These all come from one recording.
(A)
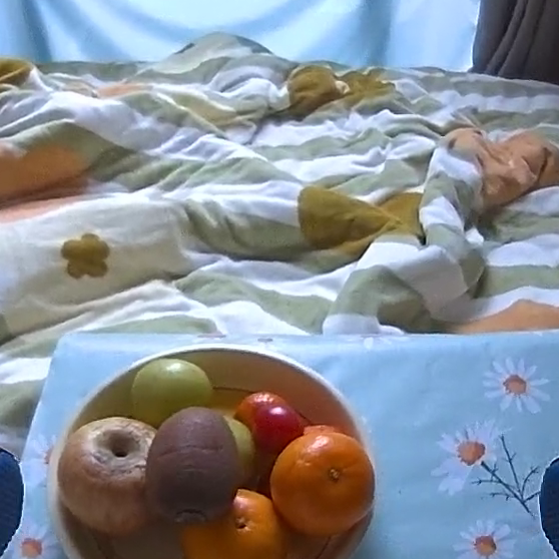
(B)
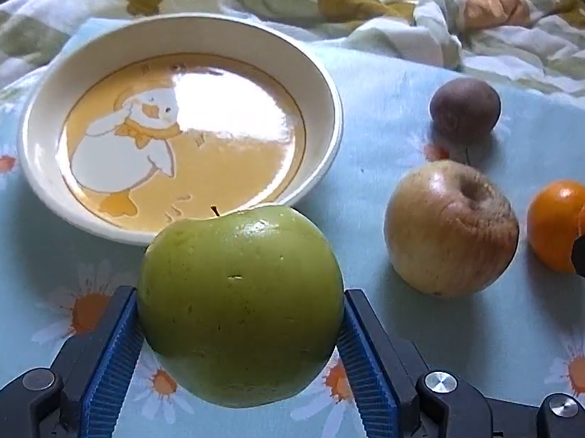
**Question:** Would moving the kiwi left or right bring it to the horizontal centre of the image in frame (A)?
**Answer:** Right

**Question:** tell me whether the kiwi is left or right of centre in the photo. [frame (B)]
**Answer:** Right

